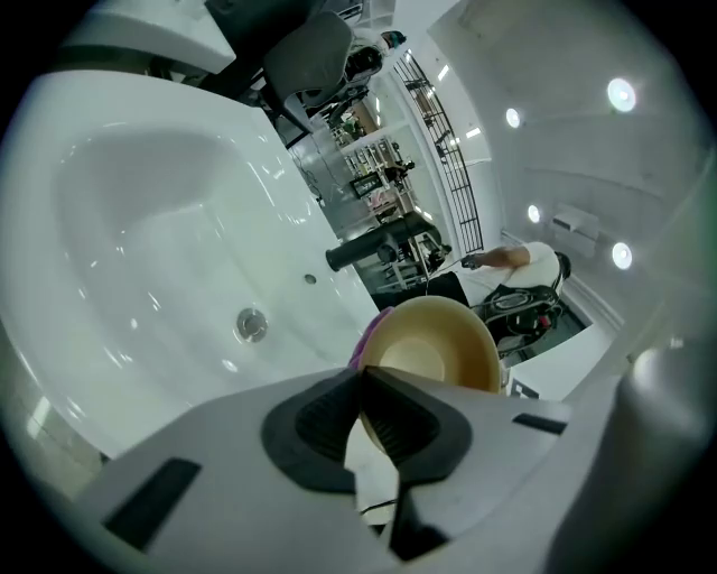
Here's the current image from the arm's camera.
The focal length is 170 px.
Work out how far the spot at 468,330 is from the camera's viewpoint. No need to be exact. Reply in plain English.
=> Estimated at 5 in.
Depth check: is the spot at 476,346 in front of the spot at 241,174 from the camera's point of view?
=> yes
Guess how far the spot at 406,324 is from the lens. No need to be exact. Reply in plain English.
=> It's roughly 5 in from the lens.
